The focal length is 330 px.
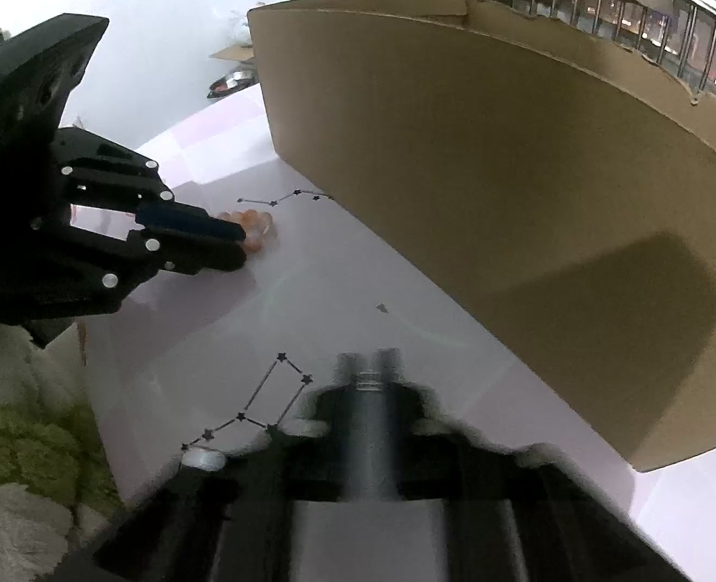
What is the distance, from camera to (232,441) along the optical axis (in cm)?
11.5

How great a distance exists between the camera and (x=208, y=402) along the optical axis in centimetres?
12.5

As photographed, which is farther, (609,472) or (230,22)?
(230,22)

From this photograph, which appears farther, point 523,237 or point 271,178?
point 271,178

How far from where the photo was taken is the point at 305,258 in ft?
0.55

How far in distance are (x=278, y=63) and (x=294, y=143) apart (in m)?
0.06

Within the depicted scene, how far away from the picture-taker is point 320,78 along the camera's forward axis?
0.12 m

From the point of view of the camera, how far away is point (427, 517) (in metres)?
0.10

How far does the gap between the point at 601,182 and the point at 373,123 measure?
8.7 cm

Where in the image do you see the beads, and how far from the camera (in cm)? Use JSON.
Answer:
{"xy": [256, 225], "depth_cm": 17.8}

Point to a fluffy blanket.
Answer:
(1, 412)

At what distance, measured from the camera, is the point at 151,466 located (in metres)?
0.11

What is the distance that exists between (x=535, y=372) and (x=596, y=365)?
0.04 metres

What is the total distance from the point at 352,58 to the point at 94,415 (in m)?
0.20

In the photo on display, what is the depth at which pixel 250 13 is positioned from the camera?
134 millimetres

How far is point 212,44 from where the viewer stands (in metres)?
1.05

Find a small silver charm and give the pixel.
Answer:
[370,379]

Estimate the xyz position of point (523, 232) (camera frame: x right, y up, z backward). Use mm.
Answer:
(49, 17, -90)

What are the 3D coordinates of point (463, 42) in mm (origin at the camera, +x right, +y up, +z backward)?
(26, 63, -64)
